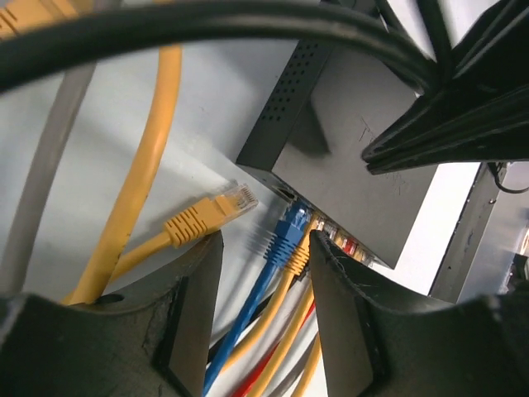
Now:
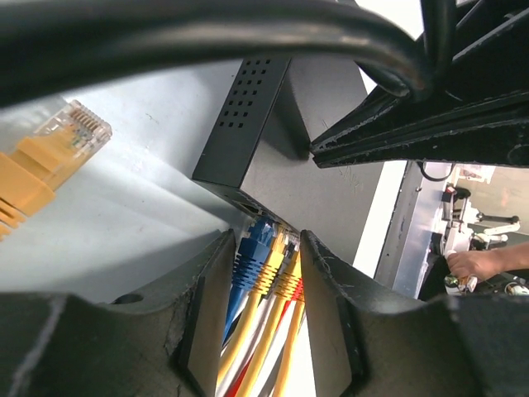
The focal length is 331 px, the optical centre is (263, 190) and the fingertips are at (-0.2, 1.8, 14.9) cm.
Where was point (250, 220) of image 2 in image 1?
[287, 205]
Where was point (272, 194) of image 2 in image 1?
[304, 180]
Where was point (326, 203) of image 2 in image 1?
[364, 197]
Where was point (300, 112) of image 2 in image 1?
[336, 108]
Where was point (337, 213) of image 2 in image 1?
[377, 210]
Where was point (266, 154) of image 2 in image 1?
[299, 143]
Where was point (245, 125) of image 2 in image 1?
[282, 118]
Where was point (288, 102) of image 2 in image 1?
[323, 99]
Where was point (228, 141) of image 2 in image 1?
[267, 132]
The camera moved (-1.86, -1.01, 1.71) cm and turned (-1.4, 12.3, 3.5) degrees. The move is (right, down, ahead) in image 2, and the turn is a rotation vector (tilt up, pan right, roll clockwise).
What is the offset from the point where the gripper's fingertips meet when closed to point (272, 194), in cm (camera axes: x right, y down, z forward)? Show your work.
In image 1: (304, 180)
Lens distortion: small
With the camera's turn undone = (304, 180) rotated by (1.4, -12.3, -3.5) degrees = (232, 172)
Shift in x = 232 − 272 = -40 px
Pixels from centre = 232 − 263 = -31 px
Depth = (focal length × move right − pixels from centre × move ahead) / shift = (331 × (-1.86) − (-31) × 1.71) / (-40) = (-615.66 − (-53.01)) / (-40) = -562.65 / (-40) = 14.1 cm
Right of the camera = (x − centre x) × depth / focal length = (272 − 263) × 14.1 / 331 = 0.4 cm
Down from the camera = (y − centre y) × depth / focal length = (194 − 190) × 14.1 / 331 = 0.2 cm
From the fingertips = (right, down, depth) − fingertips = (0.4, 0.2, 14.1) − (-0.2, 1.8, 14.9) = (0.6, -1.6, -0.8) cm
Is that point where the fingertips would close? maybe
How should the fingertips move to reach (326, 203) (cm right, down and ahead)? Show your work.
In image 1: (364, 197)
Lens distortion: small
With the camera's turn undone = (364, 197) rotated by (1.4, -12.3, -3.5) degrees = (290, 185)
Shift in x = 290 − 326 = -36 px
Pixels from centre = 290 − 263 = 27 px
Depth = (focal length × move right − pixels from centre × move ahead) / shift = (331 × (-1.86) − 27 × 1.71) / (-36) = (-615.66 − 46.17) / (-36) = -661.83 / (-36) = 18.4 cm
Right of the camera = (x − centre x) × depth / focal length = (326 − 263) × 18.4 / 331 = 3.5 cm
Down from the camera = (y − centre y) × depth / focal length = (203 − 190) × 18.4 / 331 = 0.7 cm
From the fingertips = (right, down, depth) − fingertips = (3.5, 0.7, 18.4) − (-0.2, 1.8, 14.9) = (3.7, -1.1, 3.5) cm
Is that point where the fingertips would close? no
